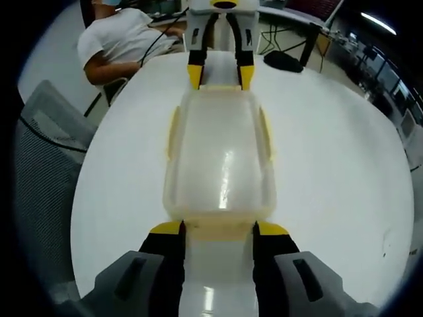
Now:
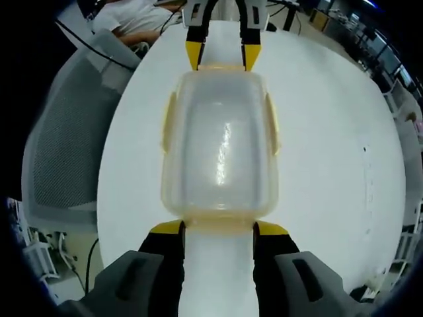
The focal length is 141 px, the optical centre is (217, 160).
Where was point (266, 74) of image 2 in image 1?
[300, 202]
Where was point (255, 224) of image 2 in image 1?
on the gripper
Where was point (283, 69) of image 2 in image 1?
[326, 172]
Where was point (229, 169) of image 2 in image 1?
moved
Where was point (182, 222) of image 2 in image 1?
on the gripper
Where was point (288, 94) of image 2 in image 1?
[325, 238]
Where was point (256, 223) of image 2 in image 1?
on the gripper
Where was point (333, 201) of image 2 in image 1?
out of view
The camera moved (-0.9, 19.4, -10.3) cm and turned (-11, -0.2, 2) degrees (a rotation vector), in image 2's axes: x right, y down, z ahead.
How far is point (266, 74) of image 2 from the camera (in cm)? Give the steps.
Same point in image 1: (300, 202)
Lens distortion: too large to triangulate
Depth ≈ 23.7 cm
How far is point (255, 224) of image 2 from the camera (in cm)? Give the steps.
Same point in image 1: it moves with the camera, so can't triangulate
Depth ≈ 10.4 cm
